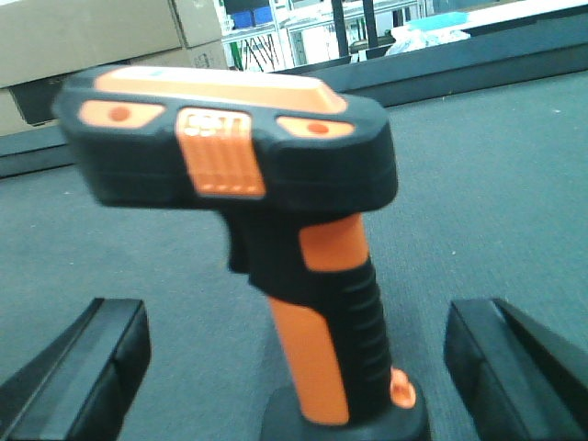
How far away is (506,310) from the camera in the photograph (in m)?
0.099

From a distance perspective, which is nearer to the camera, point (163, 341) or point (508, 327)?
point (508, 327)

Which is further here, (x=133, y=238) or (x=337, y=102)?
(x=133, y=238)

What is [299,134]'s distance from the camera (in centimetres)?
13.0

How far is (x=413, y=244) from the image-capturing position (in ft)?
1.190

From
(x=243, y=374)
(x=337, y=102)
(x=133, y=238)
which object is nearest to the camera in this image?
(x=337, y=102)

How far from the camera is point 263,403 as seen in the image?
0.833 feet

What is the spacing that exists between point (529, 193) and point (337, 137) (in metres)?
0.326

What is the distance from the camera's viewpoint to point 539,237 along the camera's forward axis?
1.093 ft

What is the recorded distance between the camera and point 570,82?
647 mm

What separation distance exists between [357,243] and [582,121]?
47.6 centimetres

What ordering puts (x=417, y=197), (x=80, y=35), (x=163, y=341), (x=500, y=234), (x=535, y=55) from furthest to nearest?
1. (x=80, y=35)
2. (x=535, y=55)
3. (x=417, y=197)
4. (x=500, y=234)
5. (x=163, y=341)

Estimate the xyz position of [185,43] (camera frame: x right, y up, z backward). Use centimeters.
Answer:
(-19.4, 29.5, -81.4)

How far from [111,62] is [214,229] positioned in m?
0.508

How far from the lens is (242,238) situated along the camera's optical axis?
163 mm

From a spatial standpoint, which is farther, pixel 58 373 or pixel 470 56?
pixel 470 56

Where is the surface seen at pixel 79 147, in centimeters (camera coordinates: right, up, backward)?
(-6.2, 1.8, -13.3)

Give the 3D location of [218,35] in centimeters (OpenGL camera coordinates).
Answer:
(-16.2, 37.4, -98.2)

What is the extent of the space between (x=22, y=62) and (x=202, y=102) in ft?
2.842

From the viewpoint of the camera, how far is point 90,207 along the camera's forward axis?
62.6cm

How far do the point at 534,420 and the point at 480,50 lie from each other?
2.359ft

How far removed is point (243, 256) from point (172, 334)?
0.187 meters

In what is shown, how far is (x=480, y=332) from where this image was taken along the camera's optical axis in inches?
3.82
